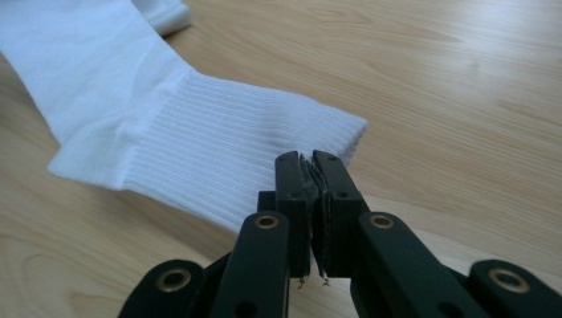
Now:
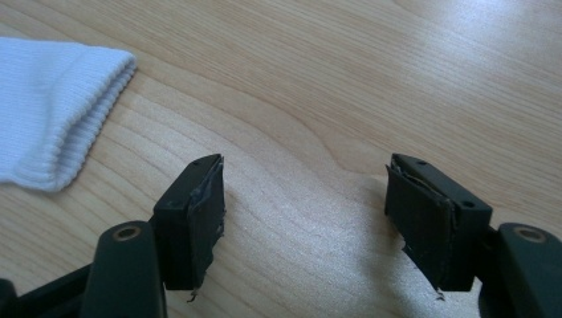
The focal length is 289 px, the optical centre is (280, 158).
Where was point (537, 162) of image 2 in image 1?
[468, 178]
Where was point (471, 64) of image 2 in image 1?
[424, 109]
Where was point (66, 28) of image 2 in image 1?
hidden
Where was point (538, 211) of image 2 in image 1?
[466, 212]
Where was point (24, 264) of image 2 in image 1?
[137, 259]
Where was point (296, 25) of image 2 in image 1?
[298, 90]
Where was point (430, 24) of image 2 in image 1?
[395, 81]
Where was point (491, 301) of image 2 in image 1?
on the gripper
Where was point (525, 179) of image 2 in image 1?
[458, 191]
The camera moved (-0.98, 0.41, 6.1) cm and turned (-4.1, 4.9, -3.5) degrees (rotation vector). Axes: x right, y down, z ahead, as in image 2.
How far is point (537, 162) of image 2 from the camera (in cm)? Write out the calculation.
Match in image 1: (468, 178)
Lens distortion: small
With the camera's turn undone = (468, 178) rotated by (4.1, -4.9, 3.5) degrees = (433, 167)
Shift in x = 433 - 537 = -104 px
Pixels from centre = 433 - 280 = 153 px
Depth = (focal length · move right - pixels from centre · move ahead) / shift = (289 · (-0.98) - 153 · 6.1) / (-104) = (-283.22 - 933.3) / (-104) = -1216.52 / (-104) = 11.7 cm
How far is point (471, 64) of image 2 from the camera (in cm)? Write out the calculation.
Match in image 1: (424, 109)
Lens distortion: small
With the camera's turn undone = (424, 109) rotated by (4.1, -4.9, 3.5) degrees = (399, 98)
Shift in x = 399 - 471 = -72 px
Pixels from centre = 399 - 280 = 119 px
Depth = (focal length · move right - pixels from centre · move ahead) / shift = (289 · (-0.98) - 119 · 6.1) / (-72) = (-283.22 - 725.9) / (-72) = -1009.12 / (-72) = 14.0 cm
